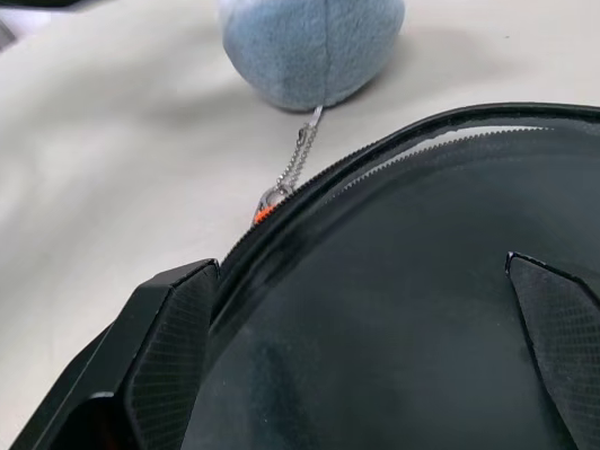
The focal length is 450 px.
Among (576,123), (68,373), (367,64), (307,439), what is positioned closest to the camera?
(68,373)

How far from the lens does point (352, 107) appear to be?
0.672ft

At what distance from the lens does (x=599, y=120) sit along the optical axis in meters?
0.126

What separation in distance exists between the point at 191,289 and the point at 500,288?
0.070 meters

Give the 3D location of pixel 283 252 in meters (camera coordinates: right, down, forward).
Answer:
(-0.004, 0.007, 0.120)

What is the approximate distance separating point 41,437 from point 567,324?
83 mm

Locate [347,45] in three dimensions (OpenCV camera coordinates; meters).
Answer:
(0.019, -0.072, 0.178)

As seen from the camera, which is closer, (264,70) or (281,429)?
(281,429)

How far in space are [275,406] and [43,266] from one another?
15.9 cm

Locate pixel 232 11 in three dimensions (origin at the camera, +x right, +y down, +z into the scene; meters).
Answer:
(-0.027, -0.085, 0.179)

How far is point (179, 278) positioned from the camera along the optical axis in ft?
0.274

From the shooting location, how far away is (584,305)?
0.072m

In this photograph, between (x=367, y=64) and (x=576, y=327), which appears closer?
(x=576, y=327)

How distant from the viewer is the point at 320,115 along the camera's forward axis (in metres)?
0.208

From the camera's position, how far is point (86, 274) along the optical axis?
0.193m

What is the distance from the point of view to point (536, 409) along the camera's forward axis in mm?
89

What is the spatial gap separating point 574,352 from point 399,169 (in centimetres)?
7.2

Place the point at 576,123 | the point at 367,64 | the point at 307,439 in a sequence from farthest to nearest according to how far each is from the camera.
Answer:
the point at 367,64 → the point at 576,123 → the point at 307,439

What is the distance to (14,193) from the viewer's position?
26.0cm

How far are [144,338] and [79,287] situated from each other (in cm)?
14.3

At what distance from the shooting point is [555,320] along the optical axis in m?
0.081

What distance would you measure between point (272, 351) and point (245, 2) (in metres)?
0.136
